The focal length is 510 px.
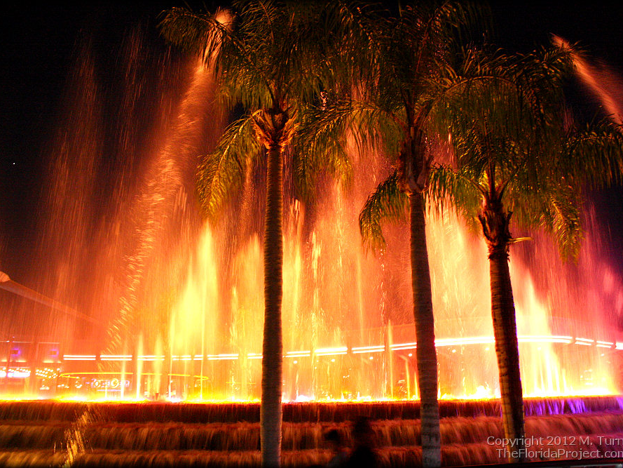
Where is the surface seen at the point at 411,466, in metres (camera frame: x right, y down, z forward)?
(2.27, 5.27, 11.46)

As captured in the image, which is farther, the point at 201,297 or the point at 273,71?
the point at 201,297

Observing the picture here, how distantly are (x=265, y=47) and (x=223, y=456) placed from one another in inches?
362

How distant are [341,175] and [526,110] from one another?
496 centimetres

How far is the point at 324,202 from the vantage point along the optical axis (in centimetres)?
2515

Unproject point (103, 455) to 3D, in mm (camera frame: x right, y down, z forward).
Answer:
(-4872, 5182, 11789)

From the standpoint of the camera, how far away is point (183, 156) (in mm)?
20093

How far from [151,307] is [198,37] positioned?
585 inches

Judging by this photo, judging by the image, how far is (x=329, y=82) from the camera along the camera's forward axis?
11.1m

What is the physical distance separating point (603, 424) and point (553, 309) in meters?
17.5

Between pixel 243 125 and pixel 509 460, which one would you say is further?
pixel 243 125

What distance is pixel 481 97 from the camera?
33.7ft

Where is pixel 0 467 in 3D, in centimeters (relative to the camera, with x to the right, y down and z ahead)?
(-726, 545, 1174)

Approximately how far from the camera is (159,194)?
67.3 ft

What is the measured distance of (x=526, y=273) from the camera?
92.0ft

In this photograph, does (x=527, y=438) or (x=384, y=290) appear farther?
(x=384, y=290)

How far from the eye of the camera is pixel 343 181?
43.8 feet

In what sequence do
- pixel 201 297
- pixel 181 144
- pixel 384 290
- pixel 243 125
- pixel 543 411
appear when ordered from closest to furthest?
pixel 243 125
pixel 543 411
pixel 181 144
pixel 201 297
pixel 384 290

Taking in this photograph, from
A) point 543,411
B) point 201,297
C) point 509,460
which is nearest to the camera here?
point 509,460

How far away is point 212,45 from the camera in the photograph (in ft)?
37.4

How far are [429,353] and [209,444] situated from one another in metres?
6.15

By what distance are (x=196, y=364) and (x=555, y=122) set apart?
2211 centimetres

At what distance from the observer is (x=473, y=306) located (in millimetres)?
27541
